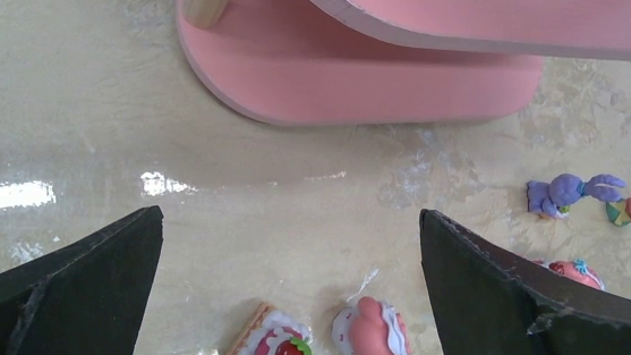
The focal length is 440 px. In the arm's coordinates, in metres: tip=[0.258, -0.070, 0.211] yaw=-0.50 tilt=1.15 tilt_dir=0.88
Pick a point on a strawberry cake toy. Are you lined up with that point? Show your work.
Strawberry cake toy: at (269, 353)
Spot straight below the gripper: (192, 244)
Error right in the picture ≈ 0.046 m
Error up in the picture ≈ -0.069 m
Picture right, in the arm's axes = (cos(yaw), sin(yaw)) = (cos(-0.50), sin(-0.50)) = (0.878, -0.479)
Picture up, in the arm's axes = (-sin(yaw), cos(yaw)) = (0.479, 0.878)
Move = error right × picture right + error up × picture up = 0.046 × (0.878, -0.479) + (-0.069) × (0.479, 0.878) = (0.007, -0.083) m
Target = tip + move = (0.258, -0.070) + (0.007, -0.083) = (0.265, -0.153) m
Length of the move = √(0.007² + (-0.083)²) = 0.083 m
Lined up (within 0.02 m)? 0.083 ≥ 0.02, so no
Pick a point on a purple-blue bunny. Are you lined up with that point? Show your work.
Purple-blue bunny: at (548, 200)
Spot straight below the gripper: (192, 244)
Error right in the picture ≈ 0.357 m
Error up in the picture ≈ 0.050 m
Picture right, in the arm's axes = (cos(yaw), sin(yaw)) = (cos(-0.50), sin(-0.50)) = (0.878, -0.479)
Picture up, in the arm's axes = (-sin(yaw), cos(yaw)) = (0.479, 0.878)
Move = error right × picture right + error up × picture up = 0.357 × (0.878, -0.479) + 0.050 × (0.479, 0.878) = (0.337, -0.127) m
Target = tip + move = (0.258, -0.070) + (0.337, -0.127) = (0.595, -0.197) m
Length of the move = √(0.337² + (-0.127)²) = 0.360 m
Lined up (within 0.02 m)? 0.360 ≥ 0.02, so no
